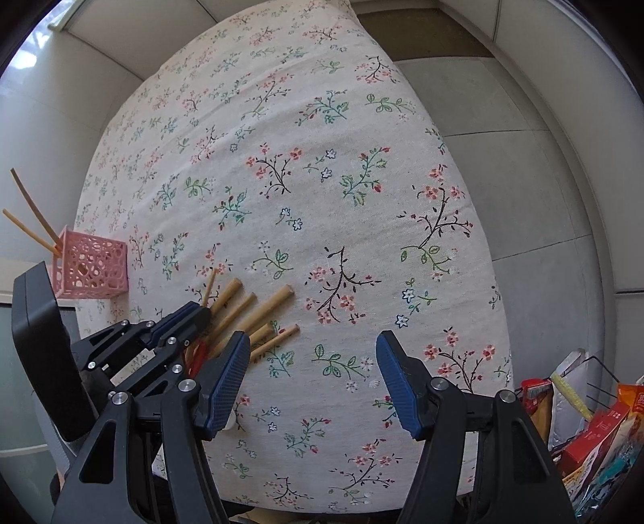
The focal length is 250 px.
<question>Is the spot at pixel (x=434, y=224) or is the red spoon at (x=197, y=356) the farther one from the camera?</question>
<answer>It would be the red spoon at (x=197, y=356).</answer>
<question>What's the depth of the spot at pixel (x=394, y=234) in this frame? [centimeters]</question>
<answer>Roughly 16.7 centimeters from the viewpoint.</answer>
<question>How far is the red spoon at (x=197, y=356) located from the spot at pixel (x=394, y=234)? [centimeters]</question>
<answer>I'd say 19.7 centimeters.</answer>
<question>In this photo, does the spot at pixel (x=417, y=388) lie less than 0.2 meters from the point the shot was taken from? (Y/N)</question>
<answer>Y</answer>
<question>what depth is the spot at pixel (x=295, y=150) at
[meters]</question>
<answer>Around 0.196 meters.</answer>
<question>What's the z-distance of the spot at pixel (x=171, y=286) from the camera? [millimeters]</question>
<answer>That's 229 millimeters.</answer>
